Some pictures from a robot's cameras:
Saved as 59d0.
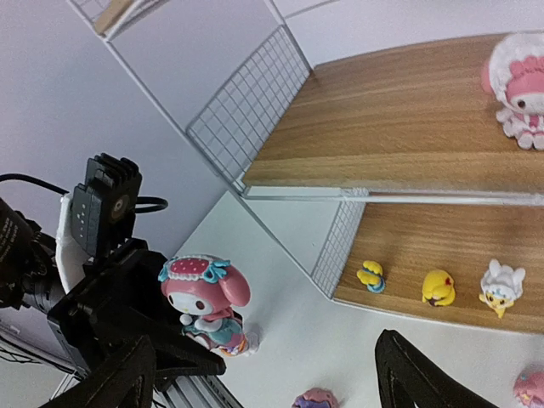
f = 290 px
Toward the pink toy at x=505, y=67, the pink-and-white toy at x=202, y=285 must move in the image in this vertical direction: up.
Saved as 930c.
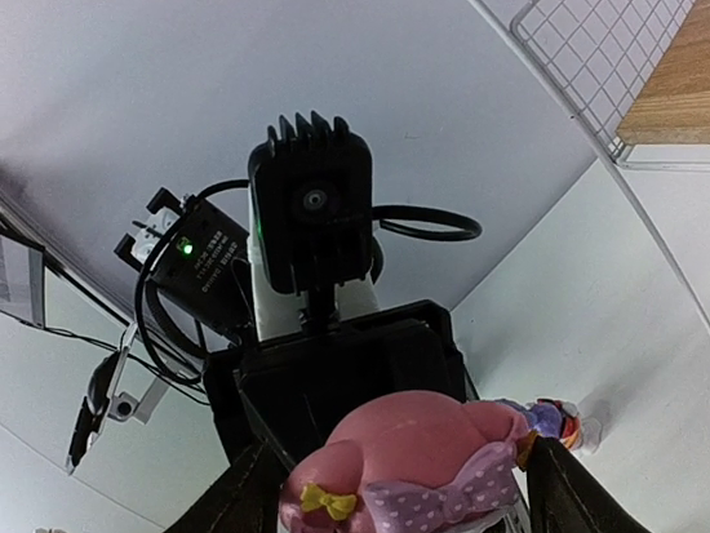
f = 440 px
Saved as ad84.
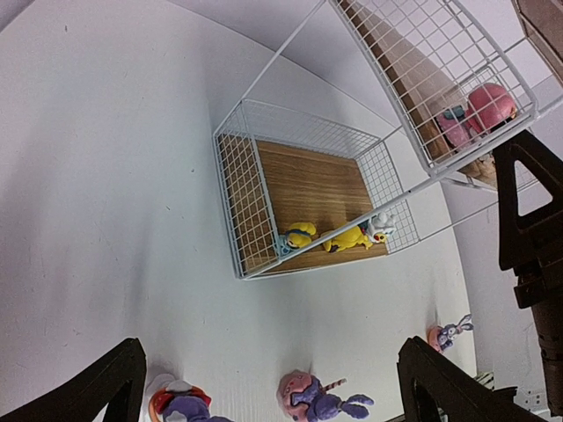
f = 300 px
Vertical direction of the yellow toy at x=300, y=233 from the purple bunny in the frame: up
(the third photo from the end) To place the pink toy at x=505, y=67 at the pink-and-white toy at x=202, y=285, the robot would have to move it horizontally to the left in the image.
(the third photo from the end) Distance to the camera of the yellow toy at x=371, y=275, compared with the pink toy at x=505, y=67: farther.
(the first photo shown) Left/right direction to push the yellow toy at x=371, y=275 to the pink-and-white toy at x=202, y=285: left.
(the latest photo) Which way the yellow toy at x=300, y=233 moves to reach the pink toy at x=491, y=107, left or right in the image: right.
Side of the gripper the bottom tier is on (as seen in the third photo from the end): right
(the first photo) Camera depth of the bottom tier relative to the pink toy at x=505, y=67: farther.
